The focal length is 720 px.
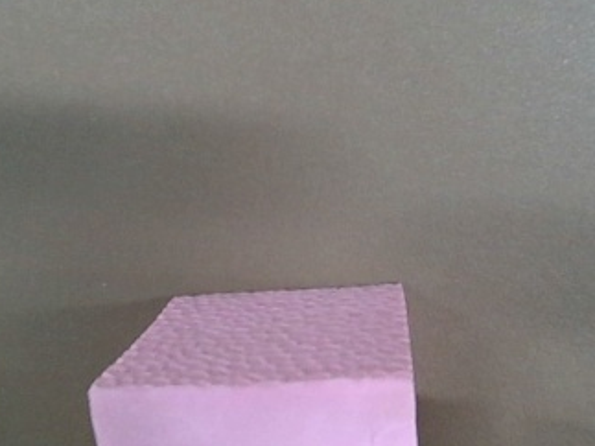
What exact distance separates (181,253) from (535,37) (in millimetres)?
102

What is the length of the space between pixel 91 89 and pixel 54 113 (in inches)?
0.46

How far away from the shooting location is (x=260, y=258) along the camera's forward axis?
0.602 feet

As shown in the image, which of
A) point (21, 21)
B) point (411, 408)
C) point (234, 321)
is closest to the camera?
point (411, 408)

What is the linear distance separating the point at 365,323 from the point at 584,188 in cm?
6.7

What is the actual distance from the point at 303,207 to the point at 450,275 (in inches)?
1.61

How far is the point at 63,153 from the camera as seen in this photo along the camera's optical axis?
18.4cm

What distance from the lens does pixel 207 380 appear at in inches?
4.91

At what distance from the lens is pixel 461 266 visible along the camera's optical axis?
0.18 metres

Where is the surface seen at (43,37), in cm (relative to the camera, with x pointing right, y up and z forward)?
(-6.3, 4.6, 18.0)

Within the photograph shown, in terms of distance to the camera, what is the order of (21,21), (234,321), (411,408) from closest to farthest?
(411,408), (234,321), (21,21)

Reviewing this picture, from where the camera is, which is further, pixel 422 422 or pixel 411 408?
pixel 422 422

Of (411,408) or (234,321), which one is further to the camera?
(234,321)

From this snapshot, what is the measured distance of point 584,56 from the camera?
6.51 inches

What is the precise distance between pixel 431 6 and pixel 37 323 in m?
0.13

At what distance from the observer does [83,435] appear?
0.647 feet

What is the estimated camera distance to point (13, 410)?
0.20 m

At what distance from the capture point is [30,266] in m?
0.19

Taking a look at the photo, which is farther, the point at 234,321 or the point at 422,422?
the point at 422,422

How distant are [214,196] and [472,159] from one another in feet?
0.21

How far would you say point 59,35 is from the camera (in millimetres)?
179

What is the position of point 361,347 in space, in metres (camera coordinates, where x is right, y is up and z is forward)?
(0.012, -0.023, 0.135)

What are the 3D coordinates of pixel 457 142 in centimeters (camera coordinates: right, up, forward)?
(3.9, 2.0, 17.3)
